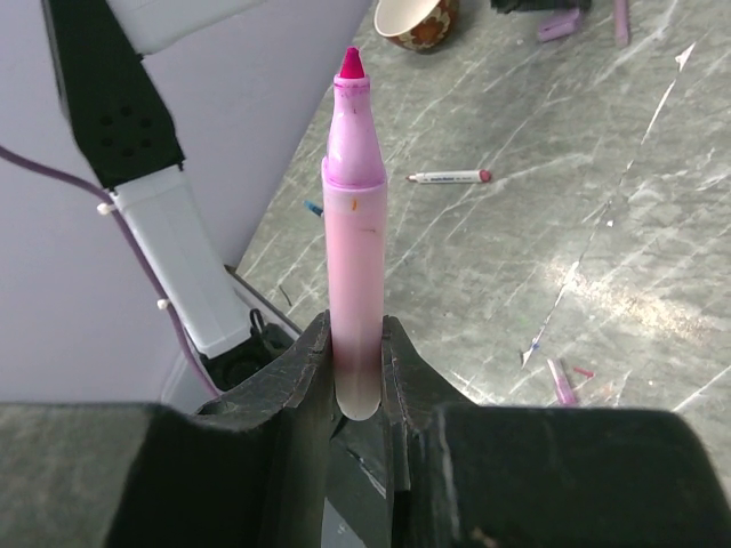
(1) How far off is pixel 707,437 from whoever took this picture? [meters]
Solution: 0.304 m.
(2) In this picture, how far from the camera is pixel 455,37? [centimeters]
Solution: 58.2 cm.
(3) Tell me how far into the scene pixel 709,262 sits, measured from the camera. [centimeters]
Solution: 33.3 cm.
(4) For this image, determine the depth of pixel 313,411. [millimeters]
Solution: 87 mm.
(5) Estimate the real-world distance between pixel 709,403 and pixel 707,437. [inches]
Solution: 0.9 in.
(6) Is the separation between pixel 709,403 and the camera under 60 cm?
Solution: Yes.
